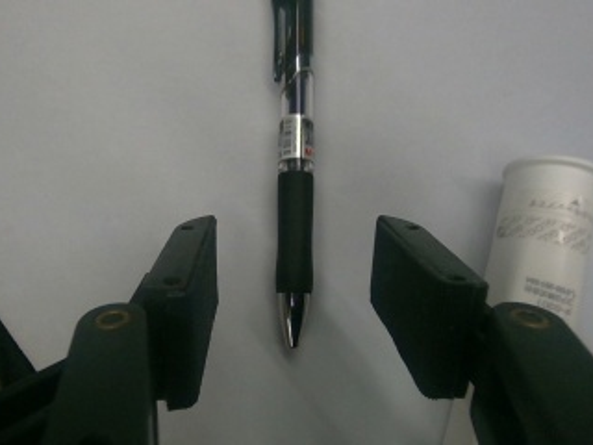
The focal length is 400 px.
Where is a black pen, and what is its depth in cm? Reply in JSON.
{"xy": [297, 212], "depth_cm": 12.5}
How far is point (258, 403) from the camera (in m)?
0.121
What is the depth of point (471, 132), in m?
0.141
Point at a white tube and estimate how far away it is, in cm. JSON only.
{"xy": [553, 230], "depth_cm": 11.0}
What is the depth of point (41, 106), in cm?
14.5
